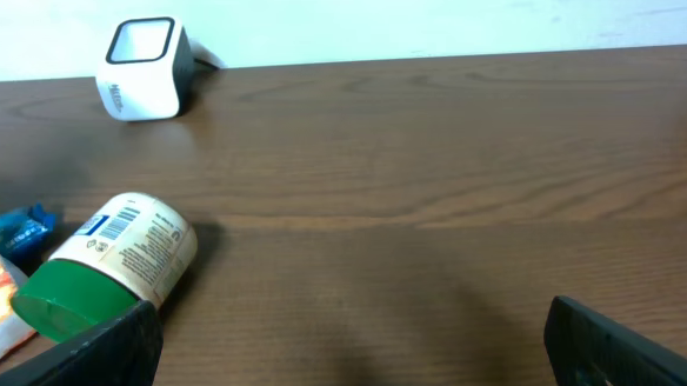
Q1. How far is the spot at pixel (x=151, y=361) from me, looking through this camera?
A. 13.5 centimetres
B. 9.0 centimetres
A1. B. 9.0 centimetres

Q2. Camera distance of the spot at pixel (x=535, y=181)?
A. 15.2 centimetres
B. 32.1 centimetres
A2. B. 32.1 centimetres

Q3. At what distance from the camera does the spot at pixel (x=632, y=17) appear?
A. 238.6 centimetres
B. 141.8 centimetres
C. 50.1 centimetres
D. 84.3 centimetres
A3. C. 50.1 centimetres

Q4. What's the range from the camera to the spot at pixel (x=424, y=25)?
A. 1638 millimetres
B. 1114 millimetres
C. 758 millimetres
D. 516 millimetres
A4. D. 516 millimetres

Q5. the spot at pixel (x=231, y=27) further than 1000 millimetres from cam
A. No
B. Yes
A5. A. No

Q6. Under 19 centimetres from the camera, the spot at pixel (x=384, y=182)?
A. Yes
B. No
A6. B. No

